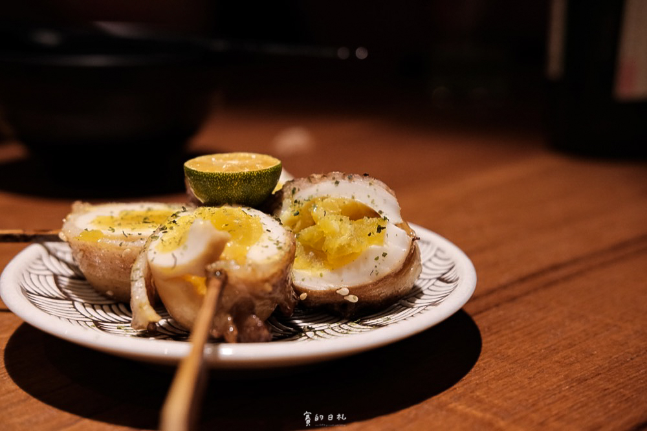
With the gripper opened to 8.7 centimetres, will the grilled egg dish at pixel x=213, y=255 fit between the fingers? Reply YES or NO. YES
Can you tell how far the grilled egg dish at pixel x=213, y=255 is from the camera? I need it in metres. 0.317
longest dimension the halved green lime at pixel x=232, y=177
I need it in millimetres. 33
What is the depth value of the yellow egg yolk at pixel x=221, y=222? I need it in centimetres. 33.9
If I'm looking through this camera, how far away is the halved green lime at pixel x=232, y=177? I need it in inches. 13.8
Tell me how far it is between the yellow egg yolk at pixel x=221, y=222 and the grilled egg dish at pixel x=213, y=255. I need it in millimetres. 24
